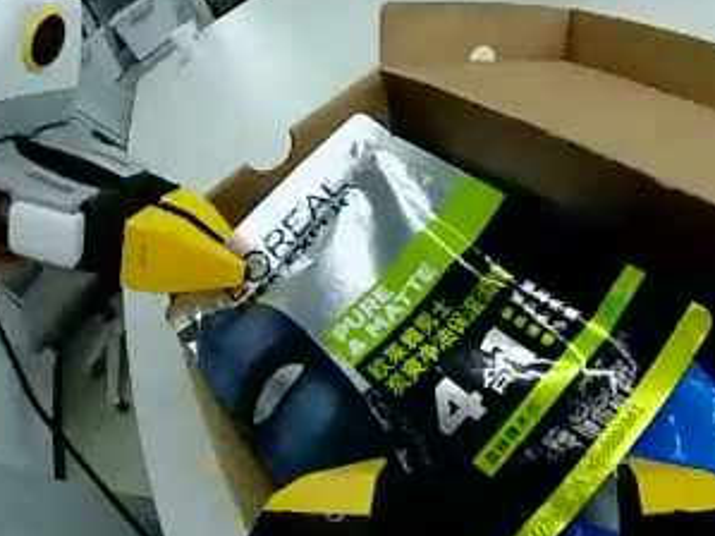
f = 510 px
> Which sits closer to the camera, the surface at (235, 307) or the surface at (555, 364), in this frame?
the surface at (555, 364)
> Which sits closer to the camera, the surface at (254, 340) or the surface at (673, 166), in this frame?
the surface at (673, 166)
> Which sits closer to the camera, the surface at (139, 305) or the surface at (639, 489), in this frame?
the surface at (639, 489)
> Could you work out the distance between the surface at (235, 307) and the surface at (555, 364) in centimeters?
roughly 11.5 cm
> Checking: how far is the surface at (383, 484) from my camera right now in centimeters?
roughly 10.1 cm
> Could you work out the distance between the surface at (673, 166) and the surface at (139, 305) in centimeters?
roughly 41.7 cm
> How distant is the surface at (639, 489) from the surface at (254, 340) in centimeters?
roughly 13.0 cm
